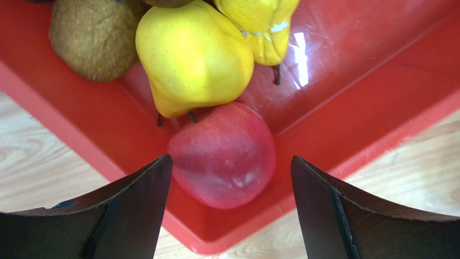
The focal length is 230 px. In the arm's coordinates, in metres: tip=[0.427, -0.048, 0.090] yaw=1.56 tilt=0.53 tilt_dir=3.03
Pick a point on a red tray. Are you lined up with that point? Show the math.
Red tray: at (369, 87)
Spot straight below the gripper: (232, 161)
Offset right in the image ≈ 0.116 m
Offset up in the image ≈ 0.039 m
Image right, in the arm's axes = (cos(yaw), sin(yaw)) = (cos(1.56), sin(1.56)) = (0.011, 1.000)
Image up, in the arm's axes = (-sin(yaw), cos(yaw)) = (-1.000, 0.011)
Move = offset right · image right + offset up · image up = 0.116 · (0.011, 1.000) + 0.039 · (-1.000, 0.011) = (-0.038, 0.116) m
New position = tip + move = (0.427, -0.048) + (-0.038, 0.116) = (0.389, 0.068) m
Distance to move = √((-0.038)² + 0.116²) = 0.122 m
Lined up (within 0.02 m)? 0.122 ≥ 0.02, so no
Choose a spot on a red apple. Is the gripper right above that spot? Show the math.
Red apple: at (221, 149)
Spot straight below the gripper: (232, 161)
Offset right in the image ≈ -0.007 m
Offset up in the image ≈ 0.008 m
Image right, in the arm's axes = (cos(yaw), sin(yaw)) = (cos(1.56), sin(1.56)) = (0.011, 1.000)
Image up, in the arm's axes = (-sin(yaw), cos(yaw)) = (-1.000, 0.011)
Move = offset right · image right + offset up · image up = -0.007 · (0.011, 1.000) + 0.008 · (-1.000, 0.011) = (-0.008, -0.007) m
New position = tip + move = (0.427, -0.048) + (-0.008, -0.007) = (0.419, -0.055) m
Distance to move = √((-0.008)² + (-0.007)²) = 0.011 m
Lined up (within 0.02 m)? 0.011 < 0.02, so yes
